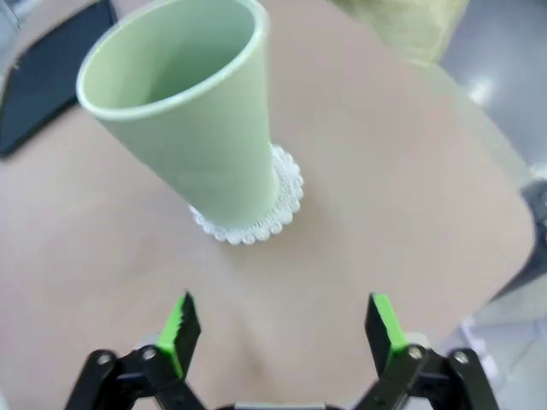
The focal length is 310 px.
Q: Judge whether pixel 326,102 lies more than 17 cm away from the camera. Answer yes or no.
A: yes
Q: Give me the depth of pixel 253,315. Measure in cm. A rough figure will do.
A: Its depth is about 22 cm.
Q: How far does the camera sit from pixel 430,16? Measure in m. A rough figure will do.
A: Close to 0.51 m.
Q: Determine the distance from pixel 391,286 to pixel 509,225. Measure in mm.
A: About 127 mm.
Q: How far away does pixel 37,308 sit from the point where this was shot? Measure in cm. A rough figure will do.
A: Close to 24 cm.
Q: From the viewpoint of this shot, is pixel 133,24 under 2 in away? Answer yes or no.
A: no
